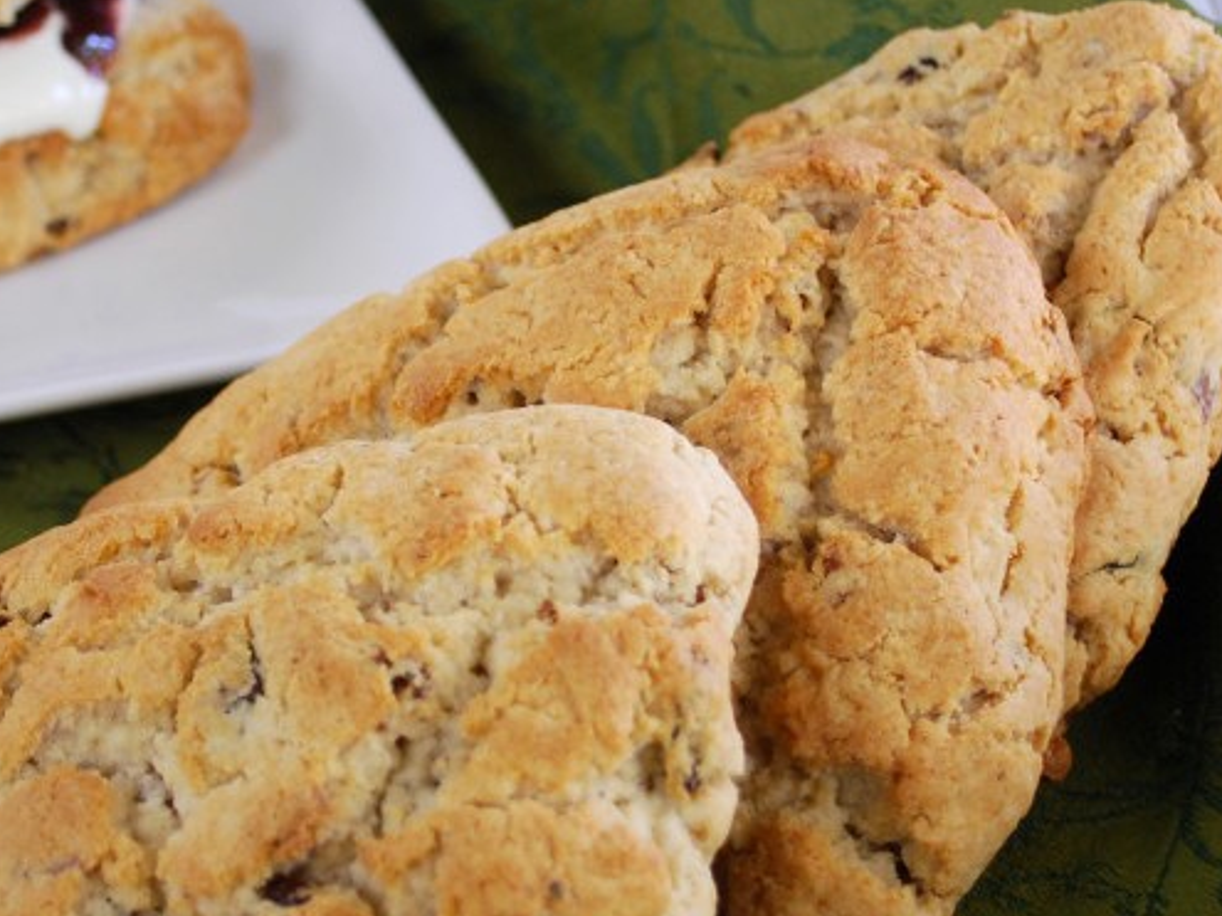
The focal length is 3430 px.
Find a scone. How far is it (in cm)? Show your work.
Pixel: (843, 490)
Endpoints: (561, 216), (1015, 823)
Apparent size = sqrt((1015 - 561)^2 + (823 - 216)^2) = 758 px
Actual size ≈ 8.0 cm
Distance = focal length * actual size / apparent size = 3430 * 8.0 / 758 = 36.2 cm
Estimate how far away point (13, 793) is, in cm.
34.6
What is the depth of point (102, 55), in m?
0.48
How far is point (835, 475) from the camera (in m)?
0.36
